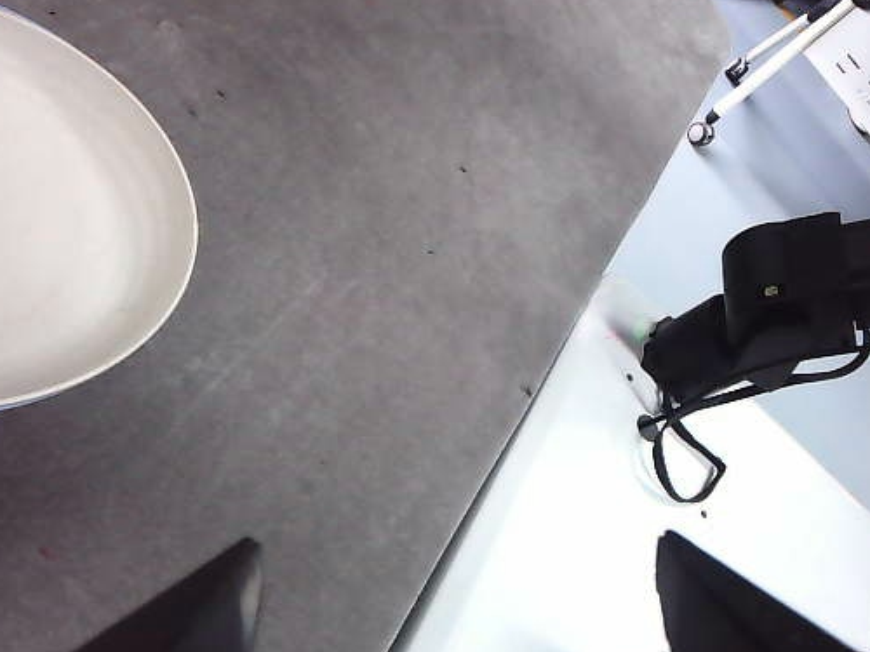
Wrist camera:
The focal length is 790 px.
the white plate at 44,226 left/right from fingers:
left: 184 millimeters
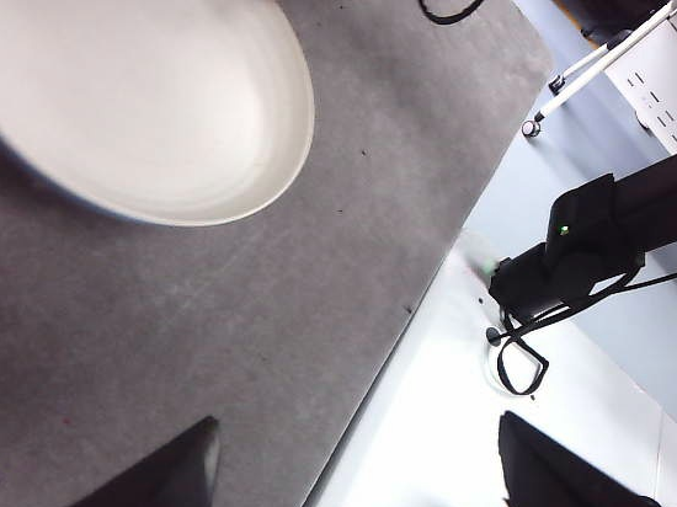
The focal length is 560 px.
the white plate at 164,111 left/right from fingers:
left: 143 millimeters
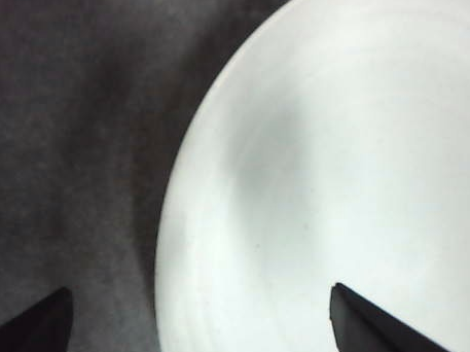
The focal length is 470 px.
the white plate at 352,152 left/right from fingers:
right: 53 millimeters
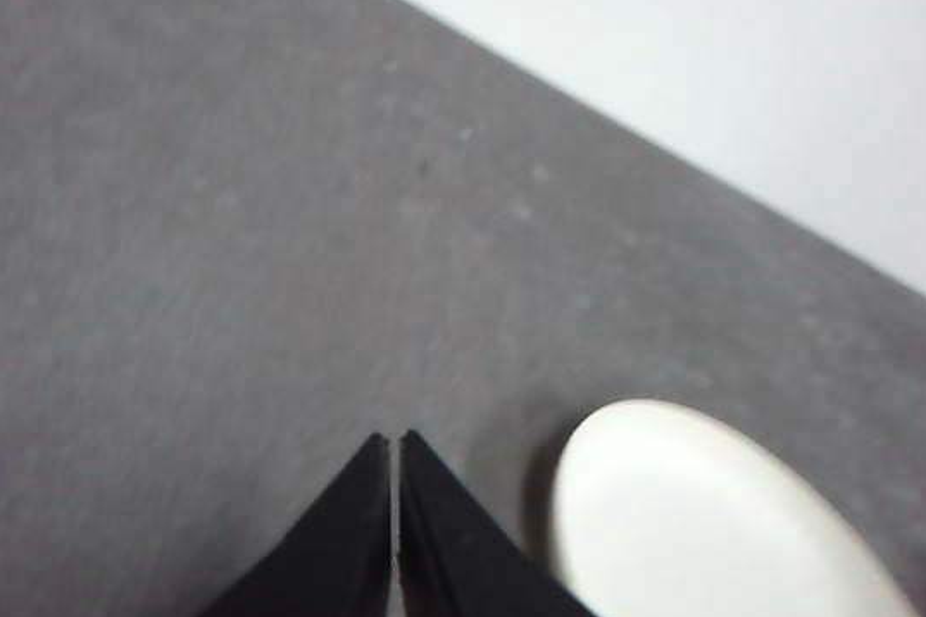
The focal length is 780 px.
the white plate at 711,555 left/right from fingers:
right: 140 millimeters
